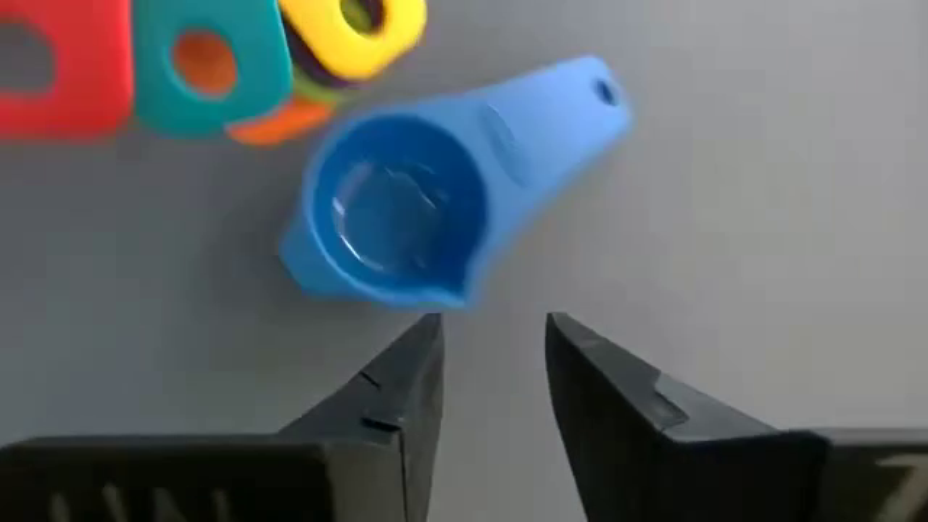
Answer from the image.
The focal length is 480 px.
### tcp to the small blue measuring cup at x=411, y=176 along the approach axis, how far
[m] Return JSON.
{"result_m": 0.054}

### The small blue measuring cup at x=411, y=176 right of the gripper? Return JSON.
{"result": false}

